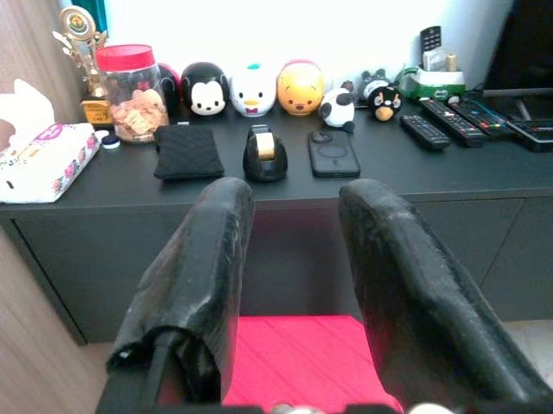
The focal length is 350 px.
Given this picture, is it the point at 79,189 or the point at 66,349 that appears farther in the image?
the point at 66,349

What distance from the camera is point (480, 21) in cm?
78.0

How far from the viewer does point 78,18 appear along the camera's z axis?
24.48 inches

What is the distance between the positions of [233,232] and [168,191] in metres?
0.49

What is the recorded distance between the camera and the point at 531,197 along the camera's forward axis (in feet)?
1.76

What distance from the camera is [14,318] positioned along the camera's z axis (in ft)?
1.74

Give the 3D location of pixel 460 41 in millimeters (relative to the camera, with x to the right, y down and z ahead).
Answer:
(426, -366, 803)

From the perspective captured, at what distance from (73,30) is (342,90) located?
51.3cm

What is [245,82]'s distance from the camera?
28.27 inches

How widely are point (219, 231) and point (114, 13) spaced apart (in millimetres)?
833

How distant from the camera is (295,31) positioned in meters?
0.77

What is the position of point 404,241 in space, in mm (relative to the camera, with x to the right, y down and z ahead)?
(23, 8, 62)

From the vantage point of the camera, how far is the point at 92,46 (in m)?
0.65

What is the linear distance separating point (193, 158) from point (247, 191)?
0.49m

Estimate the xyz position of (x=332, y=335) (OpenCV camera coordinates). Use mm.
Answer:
(74, 179, 460)

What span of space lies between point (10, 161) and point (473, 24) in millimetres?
929

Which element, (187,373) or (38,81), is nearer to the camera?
(187,373)

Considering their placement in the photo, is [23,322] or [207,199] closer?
[207,199]

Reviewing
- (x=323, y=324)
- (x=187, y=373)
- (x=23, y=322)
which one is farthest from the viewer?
(x=23, y=322)

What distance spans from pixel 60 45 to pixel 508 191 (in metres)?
0.86

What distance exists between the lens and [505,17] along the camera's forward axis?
649 mm

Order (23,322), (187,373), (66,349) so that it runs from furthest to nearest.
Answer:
(66,349)
(23,322)
(187,373)

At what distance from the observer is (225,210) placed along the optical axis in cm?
7.2
